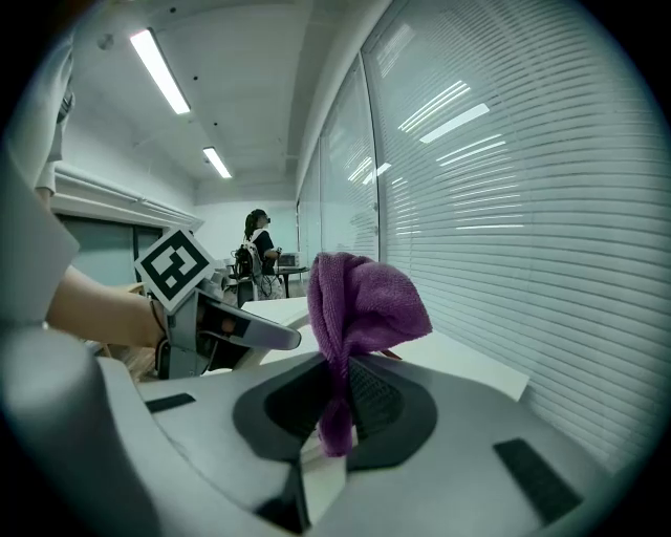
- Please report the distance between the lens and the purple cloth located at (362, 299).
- 4.0 in
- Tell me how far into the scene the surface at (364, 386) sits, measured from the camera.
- 3.0 in
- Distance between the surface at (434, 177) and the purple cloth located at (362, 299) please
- 19.7 in
